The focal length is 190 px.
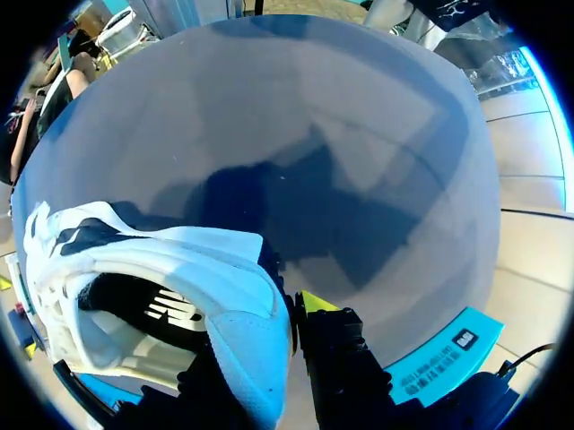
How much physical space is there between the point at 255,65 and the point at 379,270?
0.300m

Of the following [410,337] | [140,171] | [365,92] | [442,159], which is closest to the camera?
[140,171]

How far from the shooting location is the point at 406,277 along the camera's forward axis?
0.731 feet

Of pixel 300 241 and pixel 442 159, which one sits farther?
pixel 442 159

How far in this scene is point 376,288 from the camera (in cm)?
21.6

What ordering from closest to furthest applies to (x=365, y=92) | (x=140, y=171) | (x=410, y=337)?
1. (x=140, y=171)
2. (x=365, y=92)
3. (x=410, y=337)

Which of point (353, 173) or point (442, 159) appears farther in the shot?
point (442, 159)

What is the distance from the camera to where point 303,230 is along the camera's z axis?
0.196m

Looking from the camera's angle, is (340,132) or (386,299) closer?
(340,132)

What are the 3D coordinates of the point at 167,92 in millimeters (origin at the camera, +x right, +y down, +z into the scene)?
(-145, -156, 160)

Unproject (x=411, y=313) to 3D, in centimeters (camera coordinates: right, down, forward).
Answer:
(20.7, 15.6, 23.3)

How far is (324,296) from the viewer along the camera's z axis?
20.6cm

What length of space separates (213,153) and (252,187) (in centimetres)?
5.5

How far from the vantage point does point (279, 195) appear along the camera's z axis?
19.0 cm

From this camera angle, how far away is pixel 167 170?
0.561 feet

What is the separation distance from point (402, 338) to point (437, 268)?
136mm

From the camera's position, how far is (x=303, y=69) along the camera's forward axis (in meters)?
0.180

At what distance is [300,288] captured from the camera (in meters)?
0.201

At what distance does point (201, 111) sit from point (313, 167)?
14.0 centimetres

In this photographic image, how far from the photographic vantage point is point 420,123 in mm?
209

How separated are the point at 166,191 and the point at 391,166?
0.265 m

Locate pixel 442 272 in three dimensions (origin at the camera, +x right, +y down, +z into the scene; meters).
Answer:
(0.275, 0.094, 0.237)

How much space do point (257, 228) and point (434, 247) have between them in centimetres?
26.7
